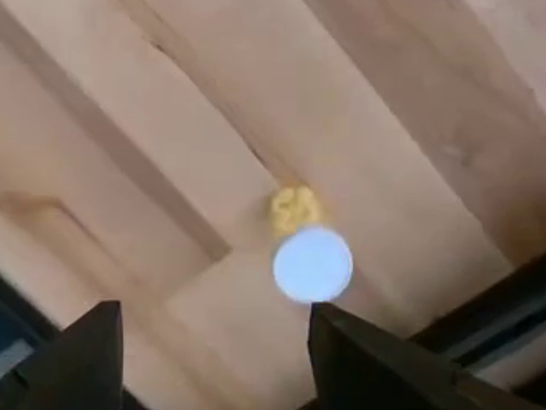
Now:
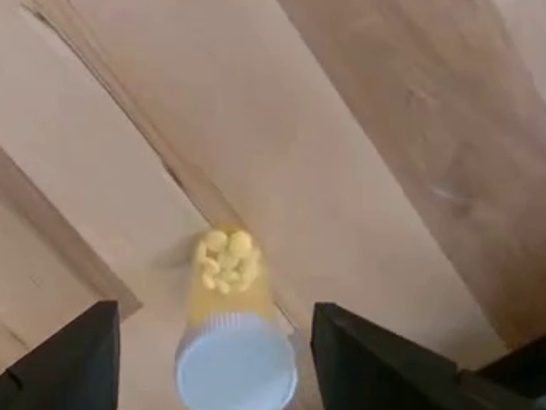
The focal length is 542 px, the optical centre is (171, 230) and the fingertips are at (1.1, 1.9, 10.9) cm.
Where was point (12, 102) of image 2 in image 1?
[139, 108]
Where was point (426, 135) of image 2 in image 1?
[435, 110]
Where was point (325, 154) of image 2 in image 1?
[361, 127]
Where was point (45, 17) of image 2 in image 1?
[162, 47]
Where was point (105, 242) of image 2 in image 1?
[205, 204]
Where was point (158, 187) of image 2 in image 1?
[243, 160]
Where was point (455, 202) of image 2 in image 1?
[460, 156]
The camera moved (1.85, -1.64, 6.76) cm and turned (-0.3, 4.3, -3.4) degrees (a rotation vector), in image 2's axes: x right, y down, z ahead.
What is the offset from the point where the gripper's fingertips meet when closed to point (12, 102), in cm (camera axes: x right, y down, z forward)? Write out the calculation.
Same point in image 1: (139, 108)
Lens distortion: small
Without the rotation = (139, 108) rotated by (0.3, -4.3, 3.4) degrees = (105, 101)
Disparity in x = 105 − 12 = 93 px
Pixels from centre = 105 − 171 = -66 px
Depth = (focal length × move right − pixels from centre × move ahead) ÷ disparity = (542 × 1.85 − (-66) × 6.76) ÷ 93 = (1002.7 − (-446.16)) ÷ 93 = 1448.86 ÷ 93 = 15.6 cm
Right of the camera = (x − centre x) × depth ÷ focal length = (12 − 171) × 15.6 ÷ 542 = -4.6 cm
Down from the camera = (y − centre y) × depth ÷ focal length = (102 − 230) × 15.6 ÷ 542 = -3.7 cm
Offset = (right, down, depth) − fingertips = (-4.6, -3.7, 15.6) − (1.1, 1.9, 10.9) = (-5.7, -5.6, 4.7) cm
Between the fingers? no
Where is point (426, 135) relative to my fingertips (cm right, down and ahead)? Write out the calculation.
Same point in image 1: (435, 110)
Lens distortion: small
Without the rotation = (435, 110) rotated by (0.3, -4.3, 3.4) degrees = (393, 125)
Disparity in x = 393 − 426 = -33 px
Pixels from centre = 393 − 171 = 222 px
Depth = (focal length × move right − pixels from centre × move ahead) ÷ disparity = (542 × 1.85 − 222 × 6.76) ÷ (-33) = (1002.7 − 1500.72) ÷ (-33) = -498.02 ÷ (-33) = 15.1 cm
Right of the camera = (x − centre x) × depth ÷ focal length = (426 − 171) × 15.1 ÷ 542 = 7.1 cm
Down from the camera = (y − centre y) × depth ÷ focal length = (135 − 230) × 15.1 ÷ 542 = -2.6 cm
Offset = (right, down, depth) − fingertips = (7.1, -2.6, 15.1) − (1.1, 1.9, 10.9) = (6.0, -4.5, 4.2) cm
Between the fingers? no
